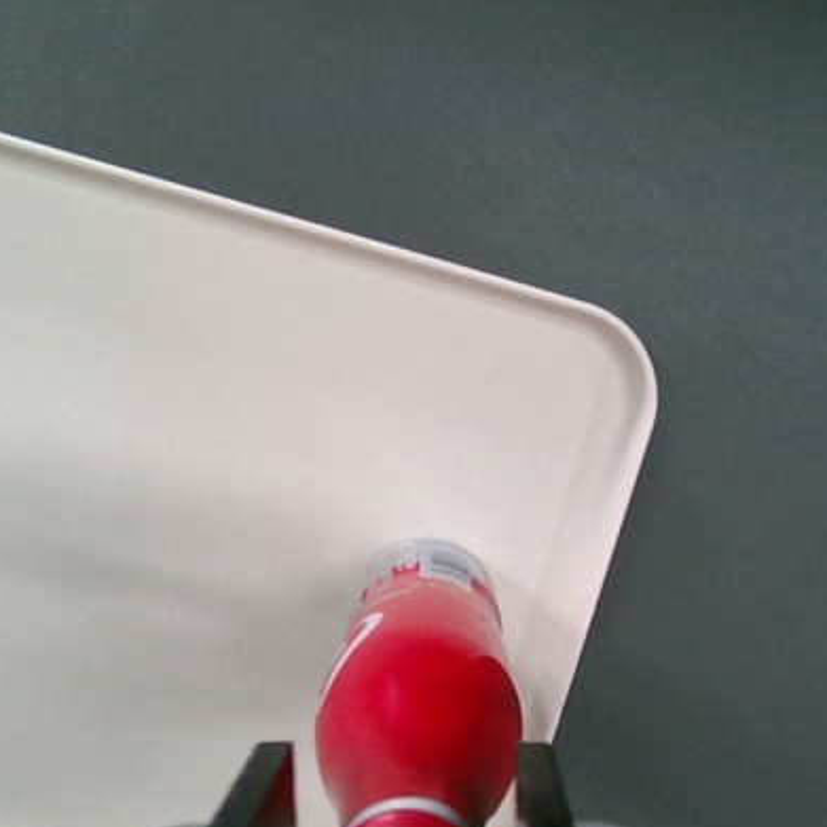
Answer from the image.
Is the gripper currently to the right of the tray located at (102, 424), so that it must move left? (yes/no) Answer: yes
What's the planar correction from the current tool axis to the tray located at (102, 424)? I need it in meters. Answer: 0.110 meters to the left / 0.064 meters up
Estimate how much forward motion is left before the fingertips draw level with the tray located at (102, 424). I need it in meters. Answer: approx. 0.138 meters
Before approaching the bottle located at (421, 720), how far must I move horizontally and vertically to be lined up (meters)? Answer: 0.006 meters to the right / 0.013 meters up
